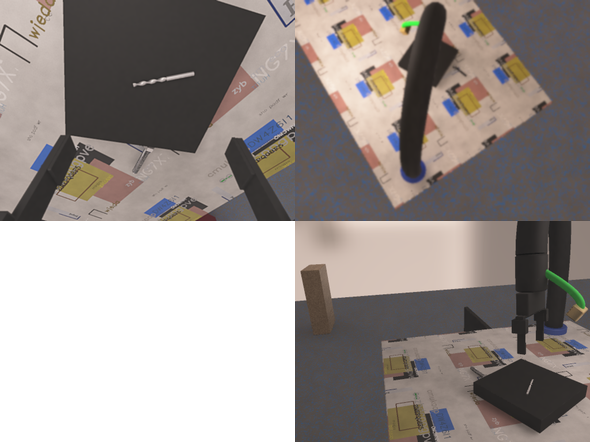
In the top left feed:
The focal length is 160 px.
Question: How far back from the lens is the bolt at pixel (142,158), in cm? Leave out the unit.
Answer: 25.2

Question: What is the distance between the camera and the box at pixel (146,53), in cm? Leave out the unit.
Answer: 15.5

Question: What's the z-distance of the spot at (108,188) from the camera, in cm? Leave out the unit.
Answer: 30.3

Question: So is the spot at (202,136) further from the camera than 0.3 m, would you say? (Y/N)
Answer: N.

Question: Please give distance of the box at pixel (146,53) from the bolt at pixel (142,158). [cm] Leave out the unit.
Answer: 16.2

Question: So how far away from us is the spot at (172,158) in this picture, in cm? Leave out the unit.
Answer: 27.2

